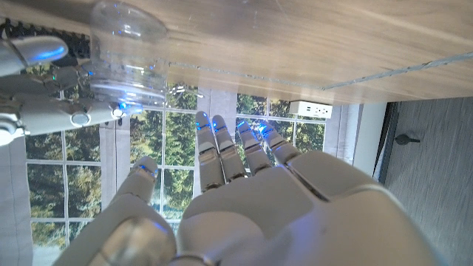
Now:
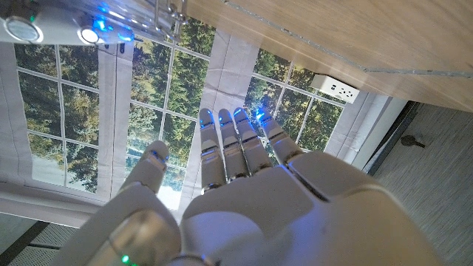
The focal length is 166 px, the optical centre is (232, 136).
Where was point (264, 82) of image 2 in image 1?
[248, 119]
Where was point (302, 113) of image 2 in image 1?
[290, 137]
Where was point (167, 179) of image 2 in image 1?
hidden
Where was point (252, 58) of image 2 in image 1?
[233, 102]
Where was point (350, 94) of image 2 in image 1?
[325, 111]
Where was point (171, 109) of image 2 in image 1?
[168, 164]
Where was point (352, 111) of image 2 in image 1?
[333, 124]
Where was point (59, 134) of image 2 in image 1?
[62, 216]
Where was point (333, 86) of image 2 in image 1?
[308, 108]
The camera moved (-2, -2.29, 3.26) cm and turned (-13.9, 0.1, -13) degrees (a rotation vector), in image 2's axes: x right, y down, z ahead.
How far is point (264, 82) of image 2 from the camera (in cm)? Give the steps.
Match in image 1: (248, 119)
Lens distortion: small
With the camera's turn undone = (248, 119) rotated by (13.9, -0.1, 13) degrees = (257, 81)
Shift in x = 257 - 264 = -7 px, too small to triangulate
Depth by eye: about 57.1 cm
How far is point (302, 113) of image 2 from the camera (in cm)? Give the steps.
Match in image 1: (290, 137)
Lens distortion: small
With the camera's turn undone = (290, 137) rotated by (13.9, -0.1, 13) degrees = (294, 110)
Shift in x = 294 - 302 = -8 px, too small to triangulate
Depth by eye: about 62.0 cm
